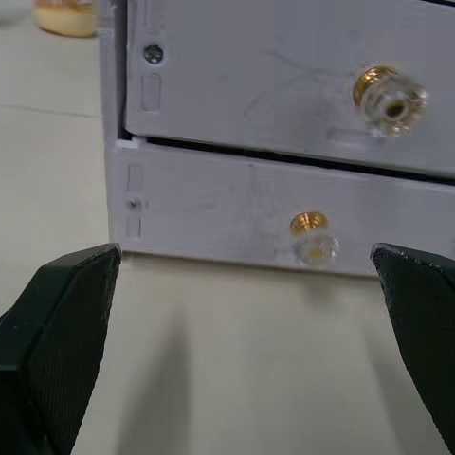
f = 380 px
> Determine the 3D coordinates of the gold knob in the camera frame, defined as x forward, y left, z up, and express them in cm.
[11.0, -5.4, 3.7]
> xyz of the beige bottle relative to the camera, in cm, axes x forward, y left, z up.
[42.0, 15.8, 23.4]
